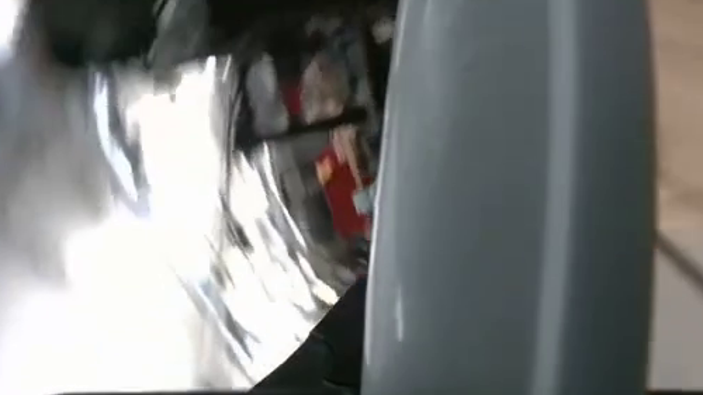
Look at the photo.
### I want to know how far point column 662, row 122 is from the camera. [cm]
40.6 cm

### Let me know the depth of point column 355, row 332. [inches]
2.9 in

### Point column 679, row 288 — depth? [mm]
349 mm

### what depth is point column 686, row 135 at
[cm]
38.4 cm

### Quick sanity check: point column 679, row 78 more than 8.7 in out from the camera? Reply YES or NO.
YES

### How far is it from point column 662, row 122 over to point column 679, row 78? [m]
0.048 m

